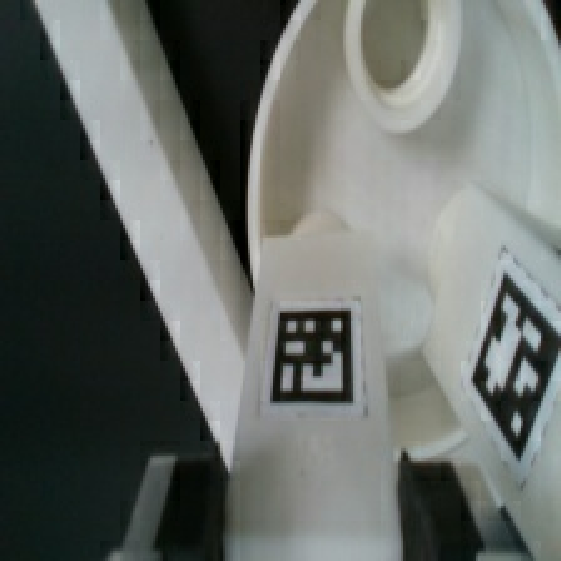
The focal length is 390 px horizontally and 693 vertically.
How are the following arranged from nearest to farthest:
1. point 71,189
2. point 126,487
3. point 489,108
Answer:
point 489,108, point 71,189, point 126,487

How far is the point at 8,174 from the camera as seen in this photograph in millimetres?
166

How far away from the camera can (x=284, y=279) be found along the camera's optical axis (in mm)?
101

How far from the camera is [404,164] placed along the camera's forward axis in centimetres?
14.4

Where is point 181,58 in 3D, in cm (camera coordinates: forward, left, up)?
(15.1, 3.9, 4.7)

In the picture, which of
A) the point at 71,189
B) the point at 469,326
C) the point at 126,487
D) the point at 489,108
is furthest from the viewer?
the point at 126,487

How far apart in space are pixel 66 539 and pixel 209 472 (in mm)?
168

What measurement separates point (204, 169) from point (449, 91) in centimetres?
9.0

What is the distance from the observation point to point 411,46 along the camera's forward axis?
0.445ft

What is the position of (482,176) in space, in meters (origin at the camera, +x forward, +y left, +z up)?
(0.140, -0.070, 0.020)

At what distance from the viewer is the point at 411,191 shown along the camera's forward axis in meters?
0.145

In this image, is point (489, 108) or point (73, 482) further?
point (73, 482)

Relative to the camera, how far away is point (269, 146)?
13.2 cm

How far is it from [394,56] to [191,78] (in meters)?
0.075

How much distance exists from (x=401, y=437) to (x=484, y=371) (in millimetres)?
45

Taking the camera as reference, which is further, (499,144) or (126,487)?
(126,487)

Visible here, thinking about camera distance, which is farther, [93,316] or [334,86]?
[93,316]

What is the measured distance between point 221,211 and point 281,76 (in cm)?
4.6

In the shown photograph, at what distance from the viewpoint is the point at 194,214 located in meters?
0.136

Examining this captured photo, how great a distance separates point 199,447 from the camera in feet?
0.609

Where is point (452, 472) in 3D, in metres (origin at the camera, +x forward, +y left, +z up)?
(0.078, -0.033, -0.022)

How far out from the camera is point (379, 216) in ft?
0.485

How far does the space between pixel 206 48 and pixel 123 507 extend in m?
0.132
